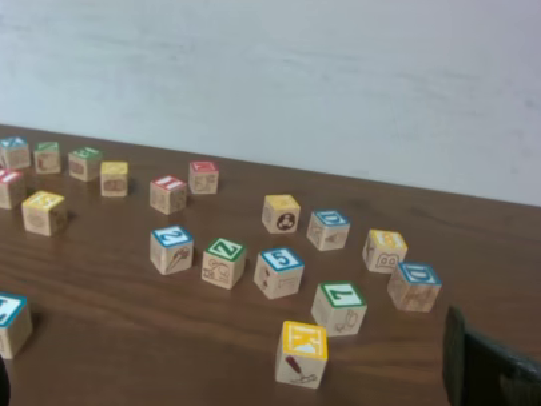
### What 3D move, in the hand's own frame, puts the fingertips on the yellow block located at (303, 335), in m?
0.060 metres right, 0.126 metres down and 0.168 metres forward.

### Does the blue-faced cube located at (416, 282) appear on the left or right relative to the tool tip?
Right.

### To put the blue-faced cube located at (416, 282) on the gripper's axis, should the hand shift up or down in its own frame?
Down.

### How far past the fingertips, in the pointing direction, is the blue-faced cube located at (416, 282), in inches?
9.4 inches.

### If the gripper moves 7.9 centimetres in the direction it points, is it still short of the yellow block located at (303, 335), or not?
Yes.

